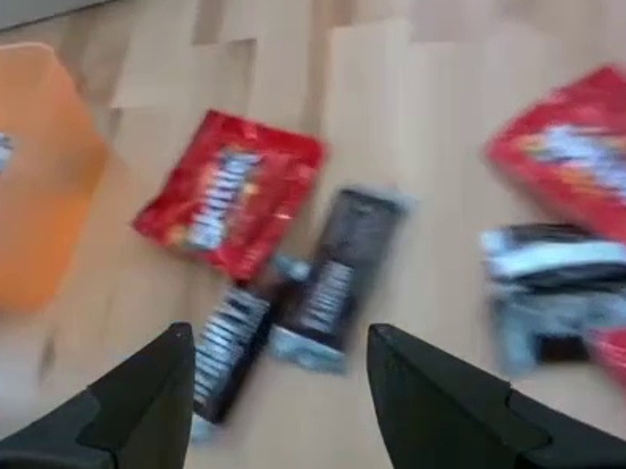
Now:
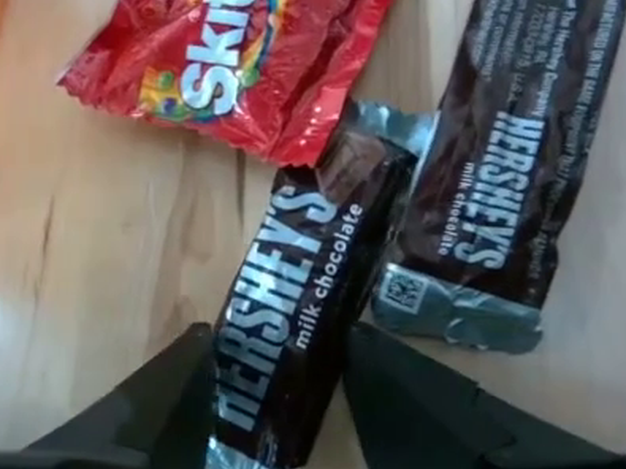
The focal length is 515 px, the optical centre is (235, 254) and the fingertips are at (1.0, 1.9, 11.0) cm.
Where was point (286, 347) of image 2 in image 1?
[225, 364]
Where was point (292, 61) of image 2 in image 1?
[245, 228]
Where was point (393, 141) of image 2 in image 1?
[286, 272]
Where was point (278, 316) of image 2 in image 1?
[223, 349]
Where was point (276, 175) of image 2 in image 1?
[231, 282]
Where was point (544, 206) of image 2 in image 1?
[349, 306]
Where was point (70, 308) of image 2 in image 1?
[119, 342]
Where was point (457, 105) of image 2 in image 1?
[316, 257]
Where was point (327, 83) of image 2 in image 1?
[261, 240]
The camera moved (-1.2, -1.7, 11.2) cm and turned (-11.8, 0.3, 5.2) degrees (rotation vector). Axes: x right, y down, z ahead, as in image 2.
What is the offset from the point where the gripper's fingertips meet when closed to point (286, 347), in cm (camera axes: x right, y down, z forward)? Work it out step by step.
Same point in image 1: (225, 364)
Lens distortion: small
Corrected for the turn = (225, 364) rotated by (11.8, -0.3, -5.2) degrees = (228, 257)
Parallax in y = 257 - 347 = -90 px
Pixels from centre = 257 - 254 = 3 px
Depth = (focal length × move down - pixels from centre × move ahead) / parallax = (515 × (-1.7) - 3 × 11.2) / (-90) = (-875.5 - 33.6) / (-90) = -909.1 / (-90) = 10.1 cm
Right of the camera = (x - centre x) × depth / focal length = (286 - 235) × 10.1 / 515 = 1.0 cm
Down from the camera = (y - centre y) × depth / focal length = (347 - 254) × 10.1 / 515 = 1.8 cm
From the fingertips = (right, down, depth) - fingertips = (1.0, 1.8, 10.1) - (1.0, 1.9, 11.0) = (0.0, -0.1, -0.9) cm
Would the fingertips close on that exact spot? yes
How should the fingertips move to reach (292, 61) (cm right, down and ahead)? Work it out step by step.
Same point in image 1: (245, 228)
Lens distortion: small
Corrected for the turn = (245, 228) rotated by (11.8, -0.3, -5.2) degrees = (235, 118)
Parallax in x = 235 - 292 = -57 px
Pixels from centre = 235 - 235 = 0 px
Depth = (focal length × move right - pixels from centre × move ahead) / parallax = (515 × (-1.2) - 0 × 11.2) / (-57) = (-618 - 0) / (-57) = -618 / (-57) = 10.8 cm
Right of the camera = (x - centre x) × depth / focal length = (292 - 235) × 10.8 / 515 = 1.2 cm
Down from the camera = (y - centre y) × depth / focal length = (61 - 254) × 10.8 / 515 = -4.0 cm
From the fingertips = (right, down, depth) - fingertips = (1.2, -4.0, 10.8) - (1.0, 1.9, 11.0) = (0.2, -5.9, -0.2) cm
Would the fingertips close on that exact spot? no
